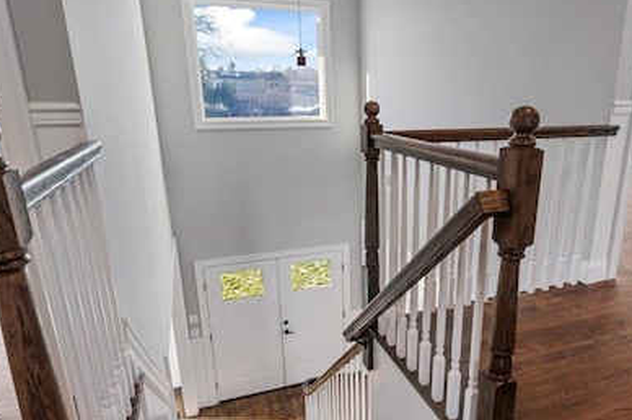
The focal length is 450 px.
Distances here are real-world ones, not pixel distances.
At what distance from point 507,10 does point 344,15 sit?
9.78 feet

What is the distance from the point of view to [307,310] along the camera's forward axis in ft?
20.5

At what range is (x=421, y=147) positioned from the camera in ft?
5.33

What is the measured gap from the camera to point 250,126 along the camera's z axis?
5628mm

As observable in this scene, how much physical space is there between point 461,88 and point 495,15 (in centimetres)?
65

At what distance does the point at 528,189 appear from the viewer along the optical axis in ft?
3.72

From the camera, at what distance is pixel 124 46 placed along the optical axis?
10.8 ft

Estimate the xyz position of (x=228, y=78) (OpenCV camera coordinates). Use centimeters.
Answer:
(-99, -155, 563)

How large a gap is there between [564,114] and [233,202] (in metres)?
4.02

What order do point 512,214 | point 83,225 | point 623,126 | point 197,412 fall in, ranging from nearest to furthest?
point 512,214 → point 83,225 → point 623,126 → point 197,412

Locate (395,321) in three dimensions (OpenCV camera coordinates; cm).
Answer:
(37, 51, 197)

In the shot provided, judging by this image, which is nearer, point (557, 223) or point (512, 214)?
point (512, 214)

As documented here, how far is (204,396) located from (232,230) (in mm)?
2191

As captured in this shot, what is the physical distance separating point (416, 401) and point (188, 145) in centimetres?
435

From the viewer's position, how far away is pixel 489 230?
1264 millimetres

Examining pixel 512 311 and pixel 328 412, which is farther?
pixel 328 412

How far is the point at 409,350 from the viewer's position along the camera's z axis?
179 cm

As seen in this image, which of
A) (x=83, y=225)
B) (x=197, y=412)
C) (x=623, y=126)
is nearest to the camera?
(x=83, y=225)

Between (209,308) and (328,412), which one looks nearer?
(328,412)

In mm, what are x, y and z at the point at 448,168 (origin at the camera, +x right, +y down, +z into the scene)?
(457, -139, 1474)

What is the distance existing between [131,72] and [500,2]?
8.85 feet

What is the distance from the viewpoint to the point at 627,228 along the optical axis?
368cm

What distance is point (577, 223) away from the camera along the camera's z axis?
2.37 meters
